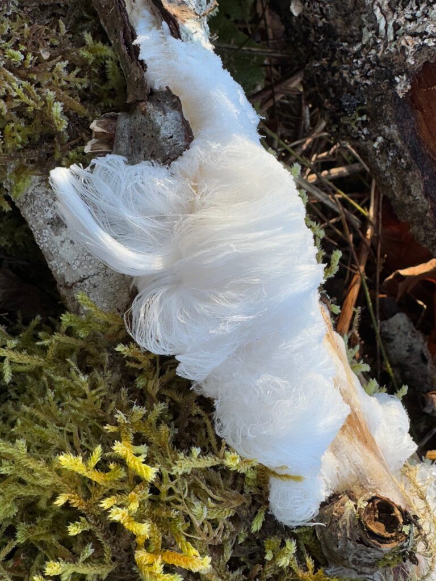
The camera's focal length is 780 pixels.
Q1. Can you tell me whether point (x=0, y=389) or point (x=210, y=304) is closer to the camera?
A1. Point (x=210, y=304)

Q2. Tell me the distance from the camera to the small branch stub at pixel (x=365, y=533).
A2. 158 millimeters

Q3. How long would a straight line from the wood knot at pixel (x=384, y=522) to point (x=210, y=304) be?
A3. 57 millimeters

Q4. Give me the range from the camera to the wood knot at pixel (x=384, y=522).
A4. 159 millimeters

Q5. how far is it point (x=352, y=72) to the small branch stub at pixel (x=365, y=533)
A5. 106 millimeters

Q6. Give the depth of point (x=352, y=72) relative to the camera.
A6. 187 millimeters

